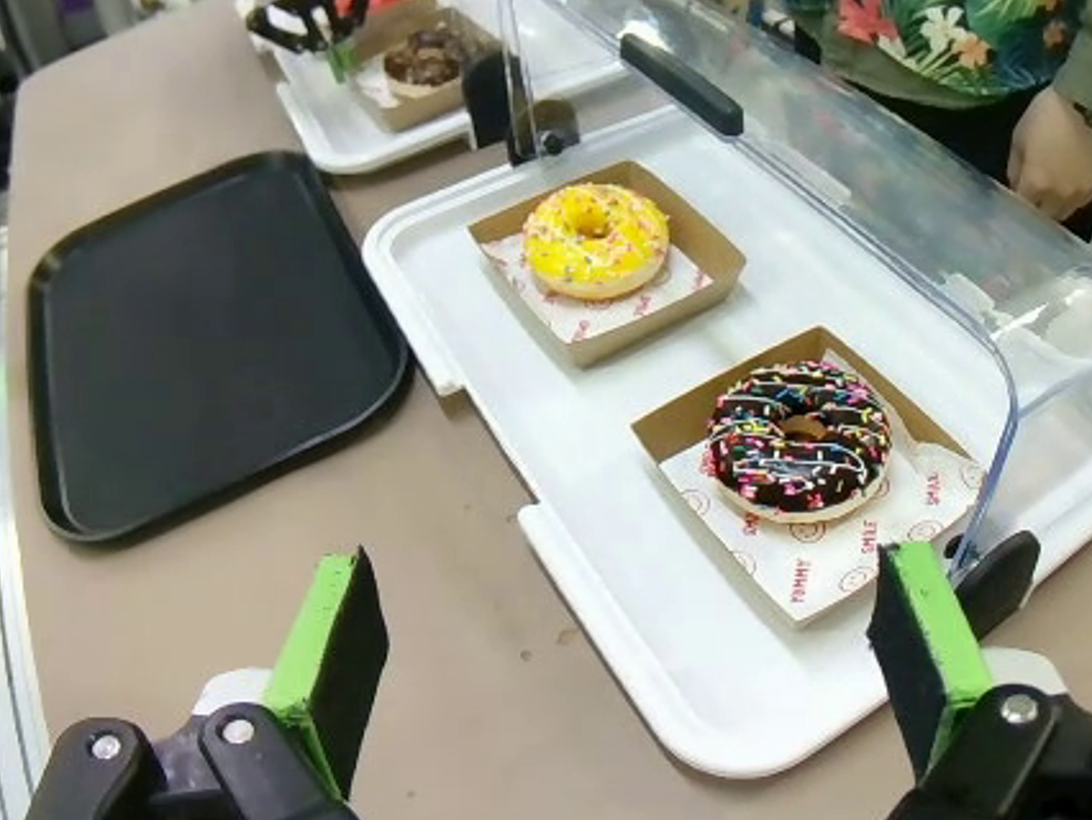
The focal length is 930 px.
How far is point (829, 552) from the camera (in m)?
0.444
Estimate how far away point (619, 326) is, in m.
0.544
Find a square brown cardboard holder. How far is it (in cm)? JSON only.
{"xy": [693, 231], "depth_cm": 61.0}
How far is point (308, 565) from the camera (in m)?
0.454
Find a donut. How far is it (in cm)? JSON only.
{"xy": [801, 434], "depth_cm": 45.8}
